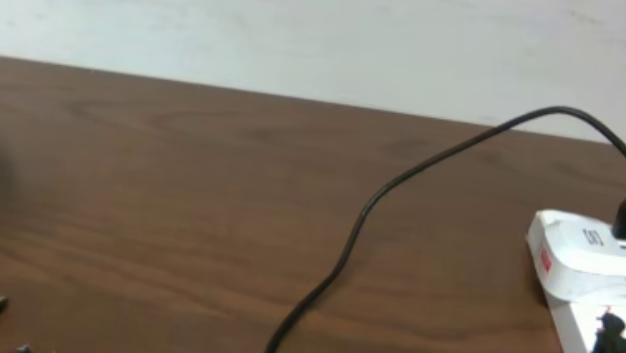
Q1. Depth reading at the point at (57, 246) (mm)? Answer in a sentence.
A1. In this image, the depth of the point at (57, 246) is roughly 365mm.

Q2. Depth reading at the point at (360, 48) (mm)? Answer in a sentence.
A2. In this image, the depth of the point at (360, 48) is roughly 585mm.

Q3. Depth reading at the point at (350, 350) (mm)? Answer in a sentence.
A3. In this image, the depth of the point at (350, 350) is roughly 308mm.

